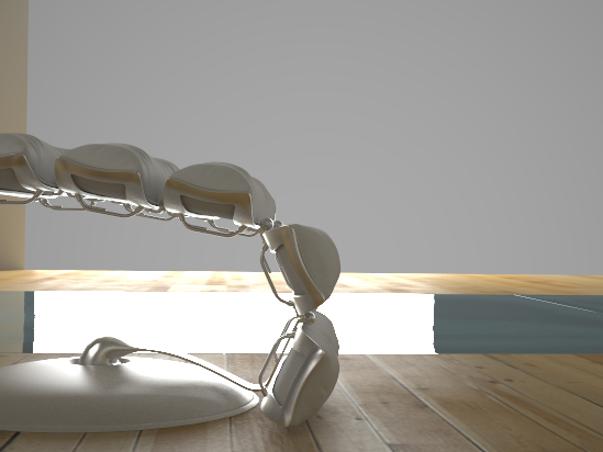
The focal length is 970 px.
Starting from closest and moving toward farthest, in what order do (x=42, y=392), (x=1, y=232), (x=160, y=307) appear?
(x=42, y=392), (x=160, y=307), (x=1, y=232)

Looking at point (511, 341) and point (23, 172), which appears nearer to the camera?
point (23, 172)

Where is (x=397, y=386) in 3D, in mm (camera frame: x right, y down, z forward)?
(181, 305, 1840)

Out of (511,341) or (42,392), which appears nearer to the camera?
(42,392)

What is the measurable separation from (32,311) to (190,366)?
1.96 metres

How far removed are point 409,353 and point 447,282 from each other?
3.77 meters

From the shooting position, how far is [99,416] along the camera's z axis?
142 cm

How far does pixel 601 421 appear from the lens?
151 cm

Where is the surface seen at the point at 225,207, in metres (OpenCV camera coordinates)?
(-0.11, -0.03, 1.40)

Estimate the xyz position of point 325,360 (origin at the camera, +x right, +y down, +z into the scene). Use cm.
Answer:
(3, 19, 138)

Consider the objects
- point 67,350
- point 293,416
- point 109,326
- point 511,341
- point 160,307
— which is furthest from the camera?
point 160,307

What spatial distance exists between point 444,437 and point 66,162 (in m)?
0.66

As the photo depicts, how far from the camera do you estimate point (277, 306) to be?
3.85 metres

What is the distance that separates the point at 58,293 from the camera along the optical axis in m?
4.51

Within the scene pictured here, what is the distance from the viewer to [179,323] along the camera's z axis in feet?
10.2

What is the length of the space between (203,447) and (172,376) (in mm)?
292

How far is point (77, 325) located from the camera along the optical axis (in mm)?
2982

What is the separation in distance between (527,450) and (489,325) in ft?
6.12

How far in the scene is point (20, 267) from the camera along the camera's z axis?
723 cm

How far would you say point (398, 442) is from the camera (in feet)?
4.40

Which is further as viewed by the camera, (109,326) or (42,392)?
(109,326)

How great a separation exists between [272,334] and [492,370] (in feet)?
2.82

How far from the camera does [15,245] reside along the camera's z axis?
7.23 meters
